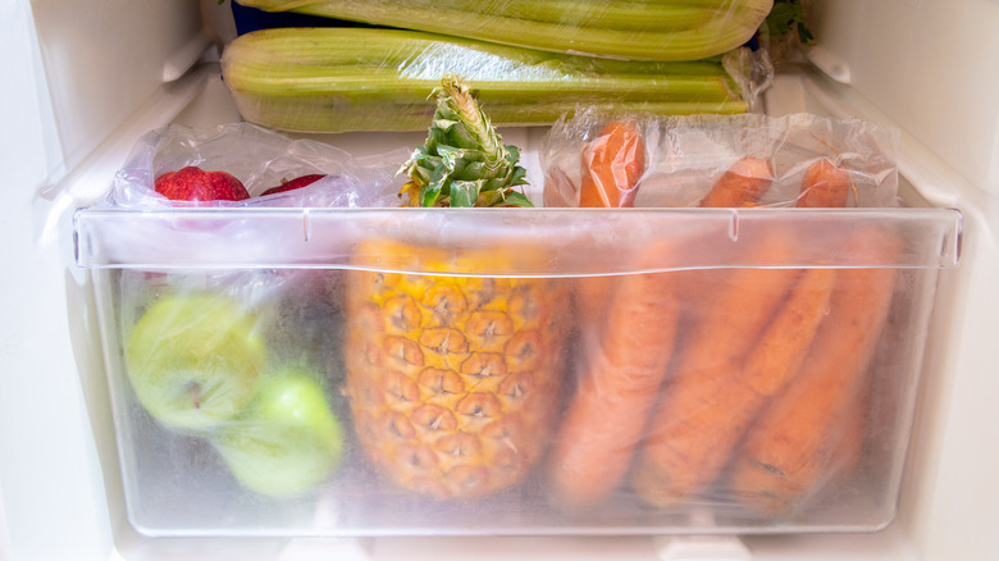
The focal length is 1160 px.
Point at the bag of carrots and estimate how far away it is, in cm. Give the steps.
Position in the image: (722, 311)
Edge pixels: (688, 507), (761, 115)
Span in the image = sqrt((761 - 688)^2 + (507 - 115)^2) = 399 px
Actual span ≈ 21.0 cm
Depth = focal length * actual span / span in the image = 1160 * 21.0 / 399 = 61.1 cm
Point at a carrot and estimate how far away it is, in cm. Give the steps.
Position in the image: (611, 340)
Edge pixels: (600, 497), (630, 124)
Span in the image = sqrt((630 - 600)^2 + (497 - 124)^2) = 374 px
Actual span ≈ 19.5 cm
Depth = focal length * actual span / span in the image = 1160 * 19.5 / 374 = 60.5 cm
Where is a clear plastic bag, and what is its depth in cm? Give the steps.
Position in the image: (717, 154)
Edge pixels: (541, 156), (894, 156)
Span in the image = 894 - 541 = 353 px
Actual span ≈ 20.1 cm
Depth = focal length * actual span / span in the image = 1160 * 20.1 / 353 = 66.1 cm
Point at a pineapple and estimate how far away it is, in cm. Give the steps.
Position in the image: (456, 329)
Edge pixels: (452, 495), (460, 83)
Span in the image = sqrt((460 - 452)^2 + (495 - 83)^2) = 412 px
Actual span ≈ 21.3 cm
Depth = focal length * actual span / span in the image = 1160 * 21.3 / 412 = 60.0 cm
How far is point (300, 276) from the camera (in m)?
0.588
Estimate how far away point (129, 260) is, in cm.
58.2
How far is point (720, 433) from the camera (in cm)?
61.5
